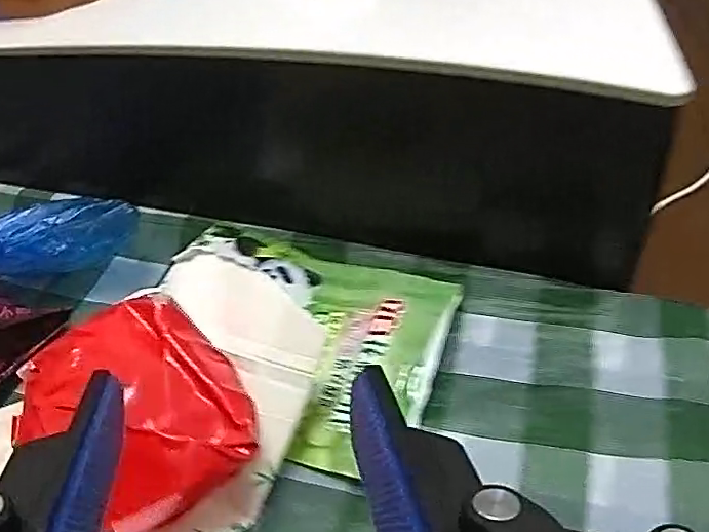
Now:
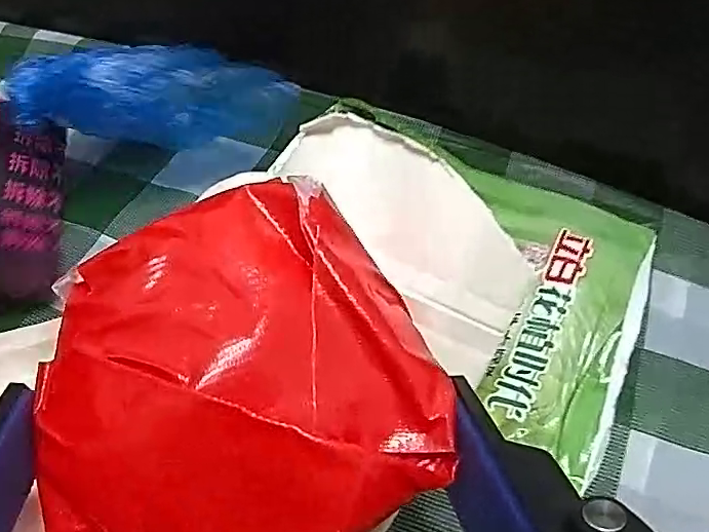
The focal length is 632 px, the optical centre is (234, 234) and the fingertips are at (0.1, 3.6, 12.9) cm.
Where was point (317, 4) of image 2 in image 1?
[191, 151]
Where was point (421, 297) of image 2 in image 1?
[247, 355]
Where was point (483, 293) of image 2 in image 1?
[290, 349]
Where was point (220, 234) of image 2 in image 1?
[111, 331]
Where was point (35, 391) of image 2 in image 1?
[15, 436]
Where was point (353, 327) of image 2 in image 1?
[190, 376]
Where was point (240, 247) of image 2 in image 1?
[123, 337]
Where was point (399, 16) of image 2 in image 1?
[256, 153]
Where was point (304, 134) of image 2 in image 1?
[176, 261]
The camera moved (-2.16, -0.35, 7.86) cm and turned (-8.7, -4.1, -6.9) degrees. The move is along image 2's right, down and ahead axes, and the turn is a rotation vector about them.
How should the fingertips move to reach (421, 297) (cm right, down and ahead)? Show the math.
Match in image 1: (247, 355)
Lens distortion: small
Without the rotation = (247, 355) rotated by (8.7, 4.1, 6.9) degrees = (283, 261)
Parallax in x = 283 − 421 = -138 px
Pixels from centre = 283 − 234 = 49 px
Depth = (focal length × move right − pixels from centre × move ahead) / parallax = (632 × (-2.16) − 49 × 7.86) / (-138) = (-1365.12 − 385.14) / (-138) = -1750.26 / (-138) = 12.7 cm
Right of the camera = (x − centre x) × depth / focal length = (421 − 234) × 12.7 / 632 = 3.8 cm
Down from the camera = (y − centre y) × depth / focal length = (297 − 234) × 12.7 / 632 = 1.3 cm
From the fingertips = (right, down, depth) − fingertips = (3.8, 1.3, 12.7) − (0.1, 3.6, 12.9) = (3.7, -2.3, -0.2) cm
Between the fingers? no
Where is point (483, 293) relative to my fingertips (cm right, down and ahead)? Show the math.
Match in image 1: (290, 349)
Lens distortion: too large to triangulate
Depth by eye ≈ 12.6 cm
Right of the camera ≈ 5.3 cm
Down from the camera ≈ 1.2 cm
From the fingertips = (right, down, depth) − fingertips = (5.3, 1.2, 12.6) − (0.1, 3.6, 12.9) = (5.2, -2.4, -0.3) cm
Between the fingers? no
